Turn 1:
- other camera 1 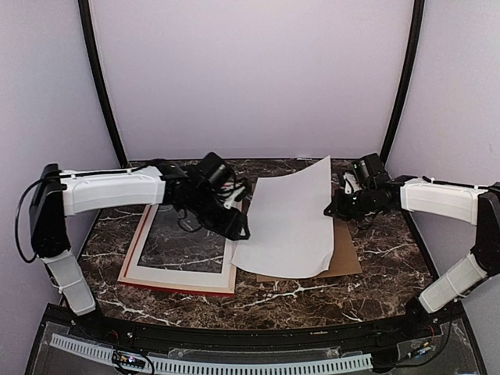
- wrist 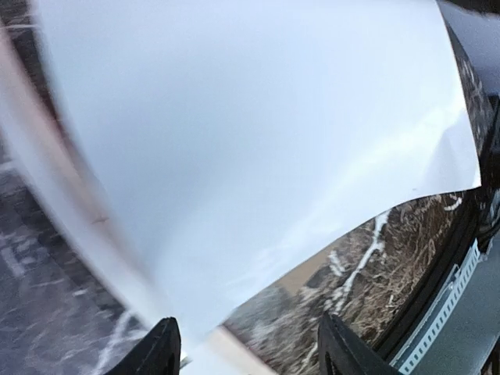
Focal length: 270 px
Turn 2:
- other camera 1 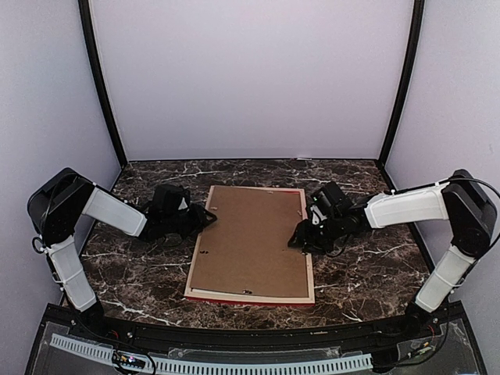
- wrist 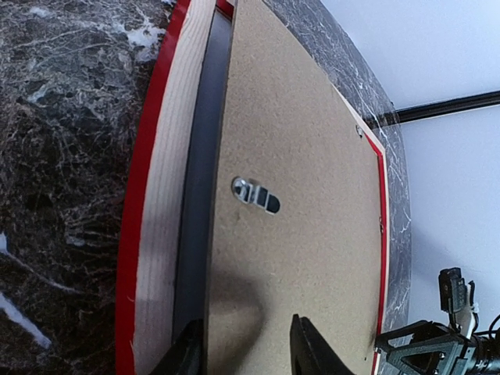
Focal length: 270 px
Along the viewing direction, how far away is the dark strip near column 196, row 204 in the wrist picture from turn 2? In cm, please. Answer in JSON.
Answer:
{"result_cm": 12.1}
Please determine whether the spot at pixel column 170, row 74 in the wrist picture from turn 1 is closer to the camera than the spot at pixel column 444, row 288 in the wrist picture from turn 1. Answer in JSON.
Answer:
{"result": true}
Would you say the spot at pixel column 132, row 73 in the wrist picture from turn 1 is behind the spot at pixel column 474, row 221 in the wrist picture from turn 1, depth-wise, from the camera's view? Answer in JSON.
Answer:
{"result": false}
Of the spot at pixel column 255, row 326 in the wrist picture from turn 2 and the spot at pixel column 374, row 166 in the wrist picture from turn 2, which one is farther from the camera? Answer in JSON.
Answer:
{"result": "spot at pixel column 374, row 166 in the wrist picture from turn 2"}
